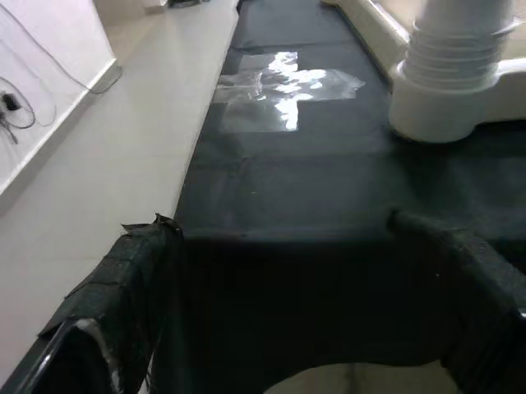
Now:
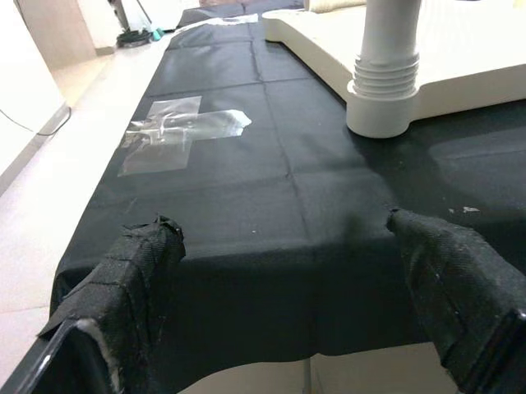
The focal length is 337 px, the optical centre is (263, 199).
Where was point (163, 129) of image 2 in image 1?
[261, 85]
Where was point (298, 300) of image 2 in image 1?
hidden
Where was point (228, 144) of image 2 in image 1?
[343, 107]
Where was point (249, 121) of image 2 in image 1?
[361, 83]
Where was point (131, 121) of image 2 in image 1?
[222, 75]
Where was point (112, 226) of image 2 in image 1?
[224, 191]
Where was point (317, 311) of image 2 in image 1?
hidden
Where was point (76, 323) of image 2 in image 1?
on the gripper
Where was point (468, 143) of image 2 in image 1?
out of view
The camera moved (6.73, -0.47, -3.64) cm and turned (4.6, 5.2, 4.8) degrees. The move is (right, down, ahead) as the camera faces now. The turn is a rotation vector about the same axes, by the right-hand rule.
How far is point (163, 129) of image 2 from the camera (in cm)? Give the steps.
In image 1: (261, 85)
Lens distortion: small
Without the rotation = (261, 85) rotated by (-4.6, -5.2, -4.8) degrees = (222, 116)
Disparity in x = 222 − 163 = 59 px
Pixels from centre = 222 − 263 = -41 px
Depth = (focal length × move right − pixels from centre × move ahead) ÷ disparity = (337 × 6.73 − (-41) × (-3.64)) ÷ 59 = (2268.01 − 149.24) ÷ 59 = 2118.77 ÷ 59 = 35.9 cm
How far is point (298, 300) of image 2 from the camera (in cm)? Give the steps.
In image 1: hidden, so can't triangulate
Depth by eye ≈ 21.7 cm
